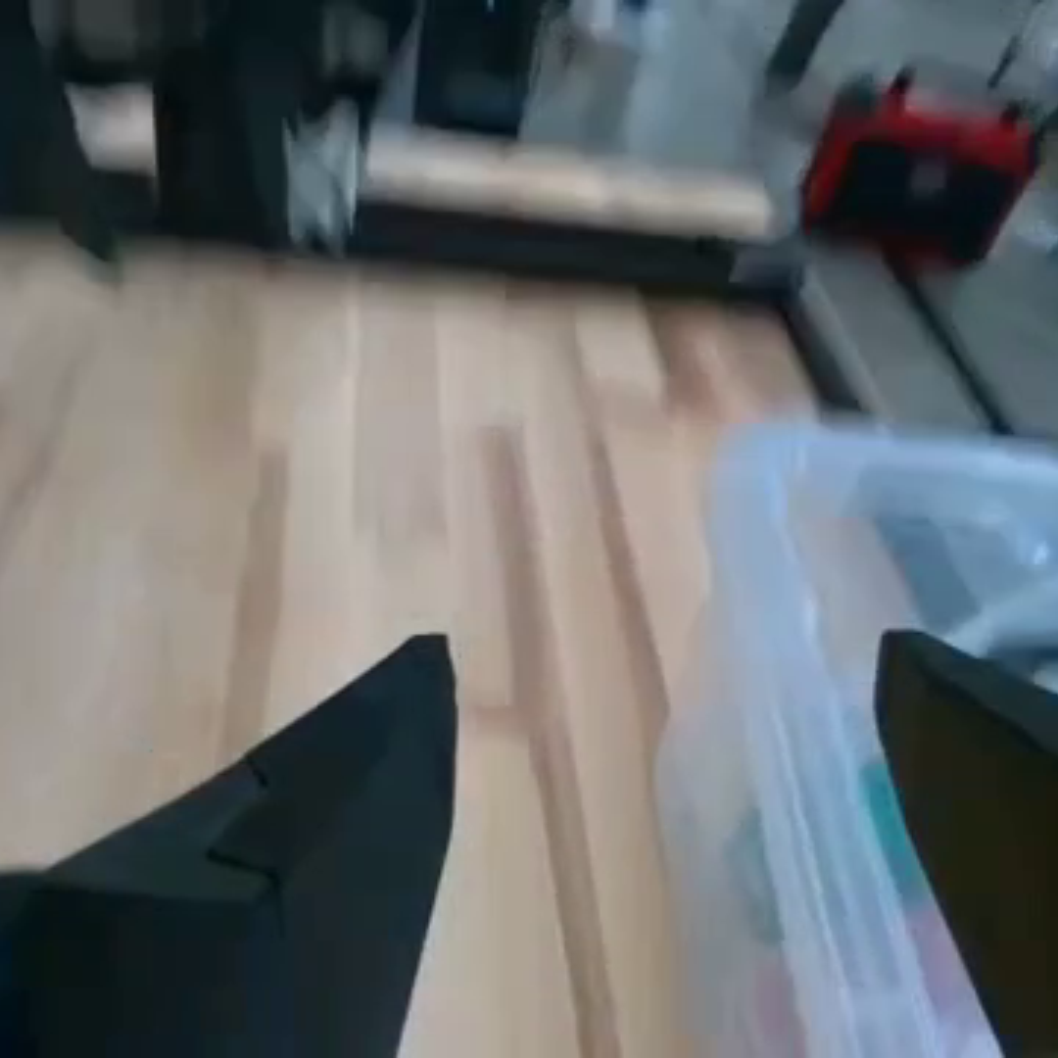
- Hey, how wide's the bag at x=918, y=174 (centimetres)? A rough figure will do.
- 53cm
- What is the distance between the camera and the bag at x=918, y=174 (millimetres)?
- 2387mm
